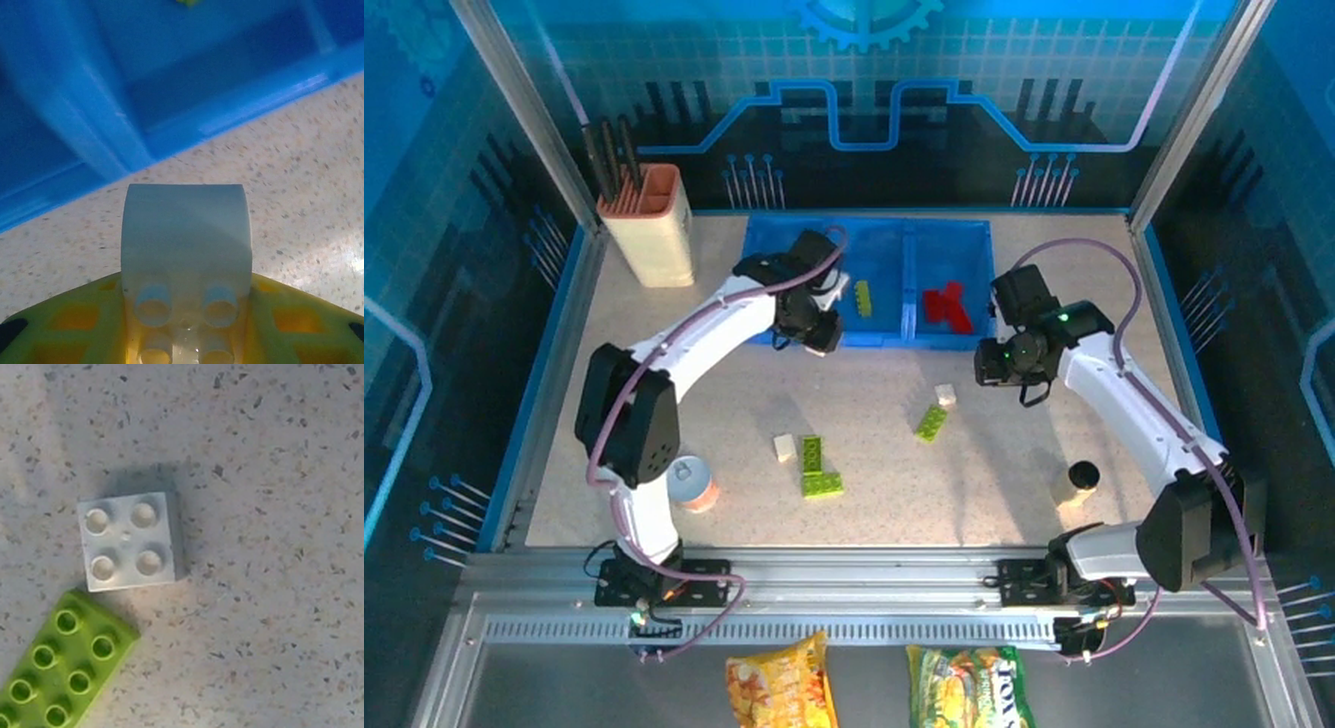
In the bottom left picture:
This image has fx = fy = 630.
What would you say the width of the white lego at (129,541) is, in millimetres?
I'd estimate 32 mm.
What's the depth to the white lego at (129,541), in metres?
That's 0.215 m.
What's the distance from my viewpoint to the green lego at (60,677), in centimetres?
Roughly 23.2 cm from the viewpoint.
